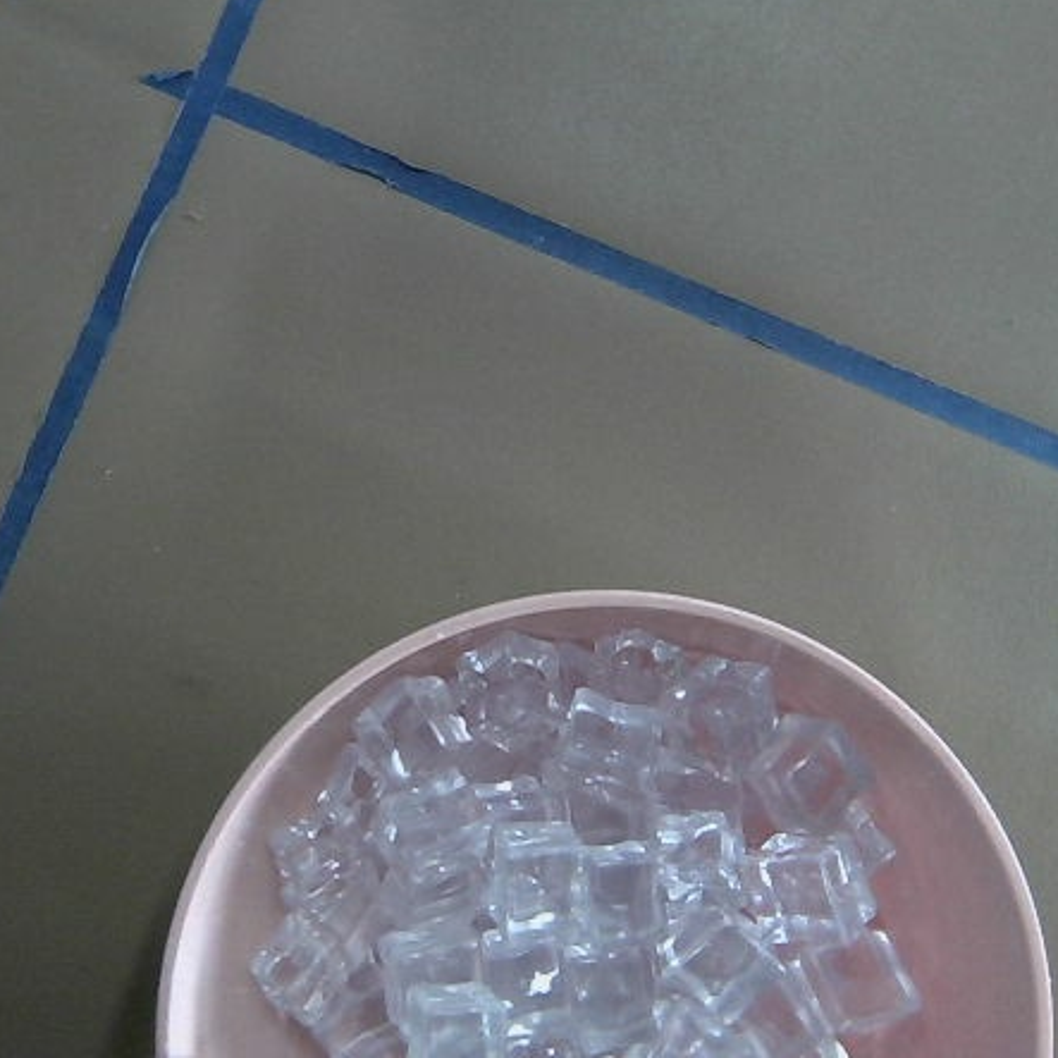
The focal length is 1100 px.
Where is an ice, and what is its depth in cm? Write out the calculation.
Pixel: (806, 777)
Endpoints: (771, 821), (842, 731)
Size in the image = √((842 - 771)² + (821 - 731)²) = 115 px
Real size ≈ 3.0 cm
Distance from the camera = focal length × real size / size in the image = 1100 × 3.0 / 115 = 28.7 cm
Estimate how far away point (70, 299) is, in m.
0.349
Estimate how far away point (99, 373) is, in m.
0.349
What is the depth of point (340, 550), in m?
0.349
